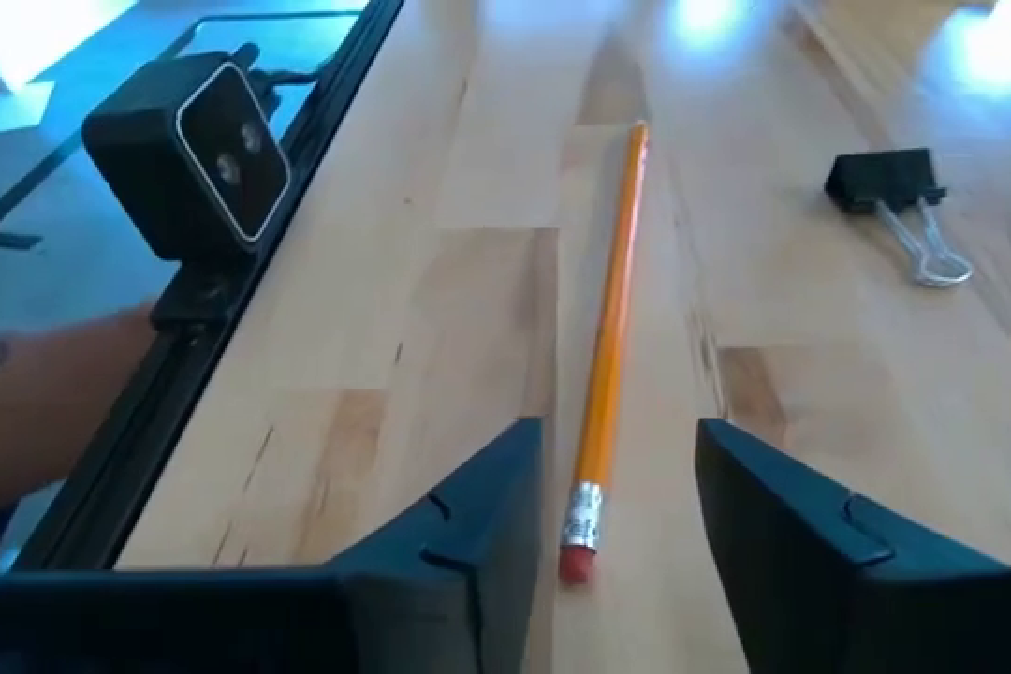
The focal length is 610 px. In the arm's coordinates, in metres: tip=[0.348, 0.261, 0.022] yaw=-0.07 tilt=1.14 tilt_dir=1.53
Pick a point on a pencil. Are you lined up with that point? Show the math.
Pencil: at (609, 328)
Spot straight below the gripper: (630, 524)
Offset right in the picture ≈ -0.003 m
Offset up in the picture ≈ 0.058 m
Picture right, in the arm's axes = (cos(yaw), sin(yaw)) = (cos(-0.07), sin(-0.07)) = (0.998, -0.070)
Picture up, in the arm's axes = (-sin(yaw), cos(yaw)) = (0.070, 0.998)
Move = offset right · picture right + offset up · picture up = -0.003 · (0.998, -0.070) + 0.058 · (0.070, 0.998) = (0.001, 0.058) m
New position = tip + move = (0.348, 0.261) + (0.001, 0.058) = (0.349, 0.319) m
Distance to move = √(0.001² + 0.058²) = 0.058 m
Lined up (within 0.02 m)? 0.058 ≥ 0.02, so no
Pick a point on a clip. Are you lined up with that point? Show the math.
Clip: at (899, 203)
Spot straight below the gripper: (630, 524)
Offset right in the picture ≈ 0.096 m
Offset up in the picture ≈ 0.112 m
Picture right, in the arm's axes = (cos(yaw), sin(yaw)) = (cos(-0.07), sin(-0.07)) = (0.998, -0.070)
Picture up, in the arm's axes = (-sin(yaw), cos(yaw)) = (0.070, 0.998)
Move = offset right · picture right + offset up · picture up = 0.096 · (0.998, -0.070) + 0.112 · (0.070, 0.998) = (0.104, 0.105) m
New position = tip + move = (0.348, 0.261) + (0.104, 0.105) = (0.452, 0.366) m
Distance to move = √(0.104² + 0.105²) = 0.148 m
Lined up (within 0.02 m)? 0.148 ≥ 0.02, so no
